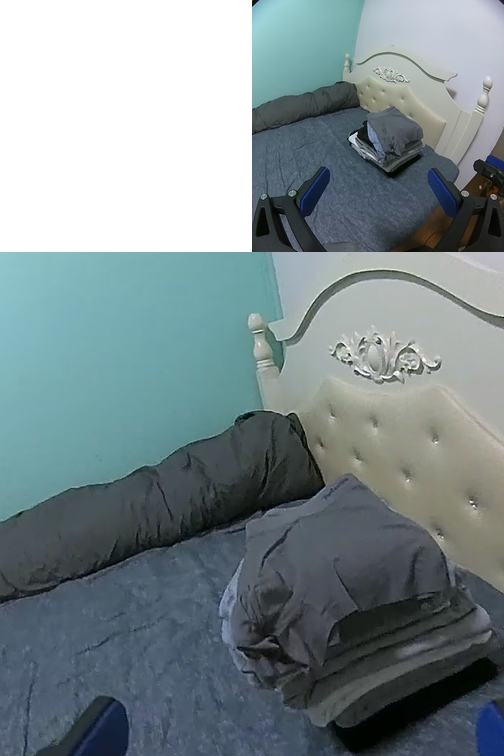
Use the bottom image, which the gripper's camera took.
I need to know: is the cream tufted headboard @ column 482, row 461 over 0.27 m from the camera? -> Yes
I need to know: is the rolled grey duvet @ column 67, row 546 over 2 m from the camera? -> No
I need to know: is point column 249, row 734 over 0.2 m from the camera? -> Yes
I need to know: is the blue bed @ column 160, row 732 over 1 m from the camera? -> No
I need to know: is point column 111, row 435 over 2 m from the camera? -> No
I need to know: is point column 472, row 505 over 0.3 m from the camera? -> Yes
